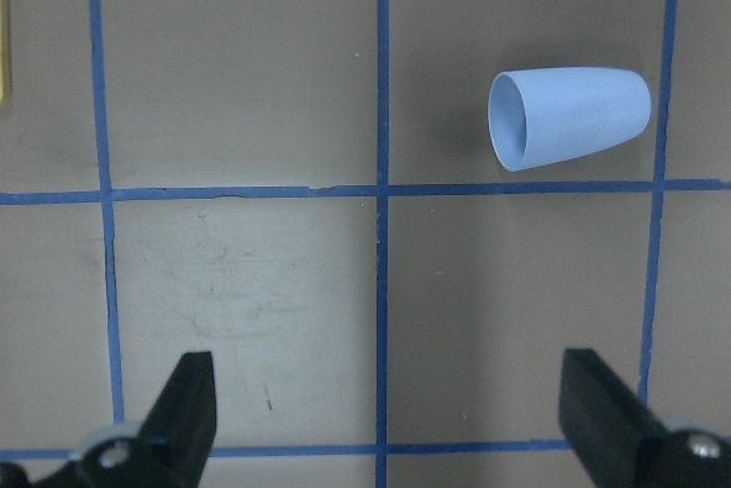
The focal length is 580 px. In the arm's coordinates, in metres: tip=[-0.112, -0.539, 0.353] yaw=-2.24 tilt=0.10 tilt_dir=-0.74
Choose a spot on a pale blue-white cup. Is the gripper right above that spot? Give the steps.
Pale blue-white cup: pixel (551, 115)
Spot straight below the gripper: (366, 222)
Error right in the image ≈ 0.136 m
Error up in the image ≈ 0.085 m
Image right, in the arm's axes = (cos(yaw), sin(yaw)) = (cos(-2.24), sin(-2.24)) = (-0.620, -0.784)
Image up, in the arm's axes = (-sin(yaw), cos(yaw)) = (0.784, -0.620)
Move = error right × image right + error up × image up = 0.136 × (-0.620, -0.784) + 0.085 × (0.784, -0.620) = (-0.018, -0.159) m
Goal = tip + move = (-0.112, -0.539) + (-0.018, -0.159) = (-0.130, -0.698) m
Length of the move = √((-0.018)² + (-0.159)²) = 0.160 m
Lined up (within 0.02 m)? 0.160 ≥ 0.02, so no
